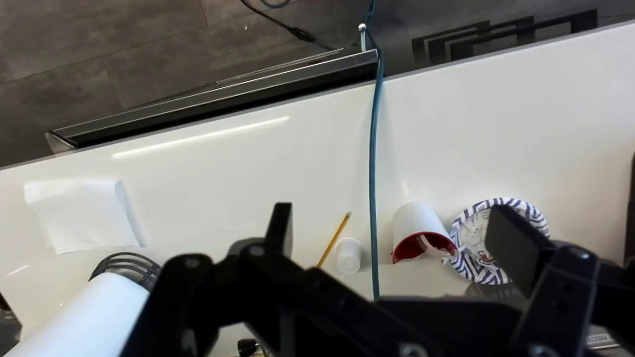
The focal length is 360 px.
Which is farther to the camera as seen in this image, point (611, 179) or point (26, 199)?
point (26, 199)

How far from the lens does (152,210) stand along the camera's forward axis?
2.118 ft

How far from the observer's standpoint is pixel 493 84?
19.96 inches

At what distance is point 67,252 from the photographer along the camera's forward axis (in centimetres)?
70.3

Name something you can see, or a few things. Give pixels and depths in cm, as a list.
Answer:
- cap (349, 255): 58.1 cm
- counter (496, 124): 52.7 cm

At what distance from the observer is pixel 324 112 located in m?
0.54

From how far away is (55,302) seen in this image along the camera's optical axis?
75.9cm

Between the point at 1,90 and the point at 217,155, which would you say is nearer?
the point at 217,155

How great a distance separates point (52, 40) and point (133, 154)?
1248 millimetres

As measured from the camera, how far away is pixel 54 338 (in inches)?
20.16

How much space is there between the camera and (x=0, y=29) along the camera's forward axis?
1.46m

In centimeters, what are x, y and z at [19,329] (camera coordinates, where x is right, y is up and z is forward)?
(-71.4, -35.8, 86.8)

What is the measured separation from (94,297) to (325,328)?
0.65 m

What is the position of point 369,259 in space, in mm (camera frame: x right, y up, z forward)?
(87, -138, 631)

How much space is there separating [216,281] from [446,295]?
2.027 feet

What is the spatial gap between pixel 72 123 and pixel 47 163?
1.14 metres

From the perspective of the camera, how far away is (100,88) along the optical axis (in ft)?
4.93
